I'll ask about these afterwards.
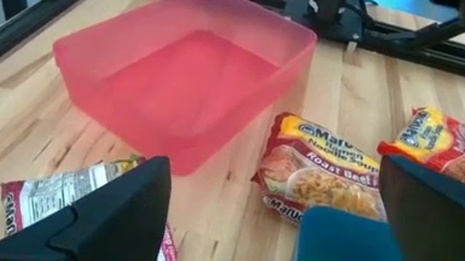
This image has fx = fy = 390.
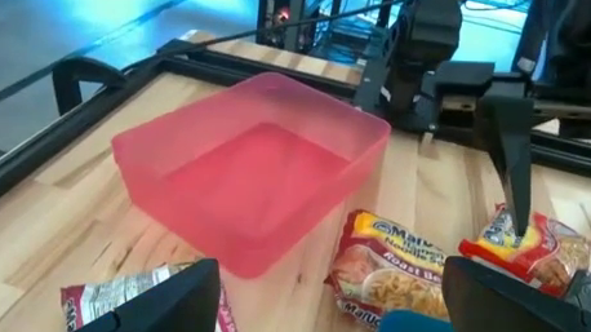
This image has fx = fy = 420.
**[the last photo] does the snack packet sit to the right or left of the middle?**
Right.

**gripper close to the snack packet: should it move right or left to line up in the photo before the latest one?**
Right.

